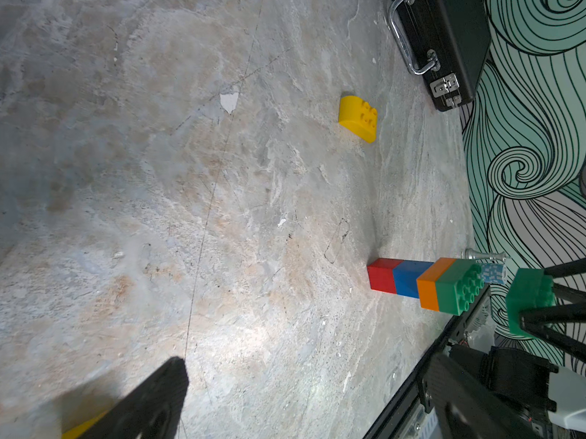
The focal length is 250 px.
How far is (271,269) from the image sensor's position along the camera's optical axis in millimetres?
242

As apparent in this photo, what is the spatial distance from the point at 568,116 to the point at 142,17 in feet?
2.414

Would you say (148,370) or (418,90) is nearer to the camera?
(148,370)

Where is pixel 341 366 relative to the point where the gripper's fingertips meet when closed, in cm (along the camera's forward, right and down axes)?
(20.0, 5.3, 11.6)

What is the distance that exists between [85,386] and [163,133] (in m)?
0.165

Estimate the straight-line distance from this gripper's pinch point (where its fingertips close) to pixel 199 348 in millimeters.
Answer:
141

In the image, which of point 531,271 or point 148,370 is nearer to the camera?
point 148,370

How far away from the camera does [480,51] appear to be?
1.507 feet

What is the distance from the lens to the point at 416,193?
0.421 metres

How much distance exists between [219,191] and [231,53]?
11.7 centimetres

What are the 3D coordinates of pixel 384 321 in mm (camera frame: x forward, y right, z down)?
(350, 135, 139)

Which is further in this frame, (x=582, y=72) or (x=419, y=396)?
(x=582, y=72)

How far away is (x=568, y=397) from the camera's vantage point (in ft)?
0.986

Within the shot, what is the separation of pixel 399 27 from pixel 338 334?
0.449 meters

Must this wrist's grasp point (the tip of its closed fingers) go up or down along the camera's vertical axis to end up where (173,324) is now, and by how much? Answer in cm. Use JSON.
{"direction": "down", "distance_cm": 2.2}

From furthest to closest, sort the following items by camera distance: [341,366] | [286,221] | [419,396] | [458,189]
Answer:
[458,189] → [419,396] → [341,366] → [286,221]

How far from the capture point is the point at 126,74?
0.593 feet

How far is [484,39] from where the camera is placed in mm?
479

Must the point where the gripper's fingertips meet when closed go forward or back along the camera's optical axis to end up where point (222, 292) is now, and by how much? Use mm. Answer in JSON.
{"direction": "forward", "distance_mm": 120}

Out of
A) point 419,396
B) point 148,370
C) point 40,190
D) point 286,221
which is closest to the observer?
point 40,190

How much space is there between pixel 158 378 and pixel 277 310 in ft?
0.556

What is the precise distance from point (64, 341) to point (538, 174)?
0.810m

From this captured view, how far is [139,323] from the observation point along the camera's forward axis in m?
0.178

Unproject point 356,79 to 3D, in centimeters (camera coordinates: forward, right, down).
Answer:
(33.1, 8.6, -17.6)

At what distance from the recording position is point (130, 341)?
175 mm

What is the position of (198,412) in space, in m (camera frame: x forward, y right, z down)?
(0.198, -0.074, 0.144)

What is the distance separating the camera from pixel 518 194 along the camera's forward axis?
0.563 m
